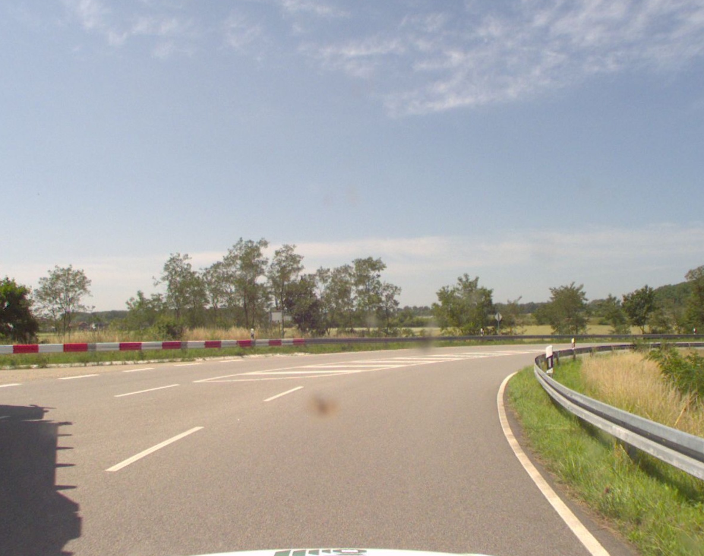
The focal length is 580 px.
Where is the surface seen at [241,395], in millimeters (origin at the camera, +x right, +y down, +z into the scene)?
(-2630, 2713, 13135)

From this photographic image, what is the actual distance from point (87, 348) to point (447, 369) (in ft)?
48.8

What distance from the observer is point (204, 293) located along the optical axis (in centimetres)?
3583

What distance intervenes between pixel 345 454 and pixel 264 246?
3347 centimetres

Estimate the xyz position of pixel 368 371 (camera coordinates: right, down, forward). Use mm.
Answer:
(521, 3444, 21214)

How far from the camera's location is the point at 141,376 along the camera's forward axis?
55.8 feet

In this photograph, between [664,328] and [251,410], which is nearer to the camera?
[251,410]

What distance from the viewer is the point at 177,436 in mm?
7821

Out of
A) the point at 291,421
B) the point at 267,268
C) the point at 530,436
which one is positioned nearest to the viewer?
the point at 530,436

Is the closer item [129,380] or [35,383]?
[35,383]

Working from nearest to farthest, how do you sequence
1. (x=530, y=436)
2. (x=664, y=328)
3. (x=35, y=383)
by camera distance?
(x=530, y=436) → (x=35, y=383) → (x=664, y=328)

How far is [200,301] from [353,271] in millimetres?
12395

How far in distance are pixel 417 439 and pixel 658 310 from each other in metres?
67.9

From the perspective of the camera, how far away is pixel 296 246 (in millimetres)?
40616

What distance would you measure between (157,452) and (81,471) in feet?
3.56

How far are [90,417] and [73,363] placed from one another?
14.4m

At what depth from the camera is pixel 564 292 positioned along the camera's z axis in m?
58.3

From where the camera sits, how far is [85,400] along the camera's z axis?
11616 mm

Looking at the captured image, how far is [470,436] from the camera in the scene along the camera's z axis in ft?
28.3

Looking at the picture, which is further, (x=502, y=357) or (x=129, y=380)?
(x=502, y=357)

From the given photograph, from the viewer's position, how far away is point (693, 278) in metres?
67.8

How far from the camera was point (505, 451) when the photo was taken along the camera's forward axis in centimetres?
744

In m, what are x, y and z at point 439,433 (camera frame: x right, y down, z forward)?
(1.30, 2.35, 8.75)
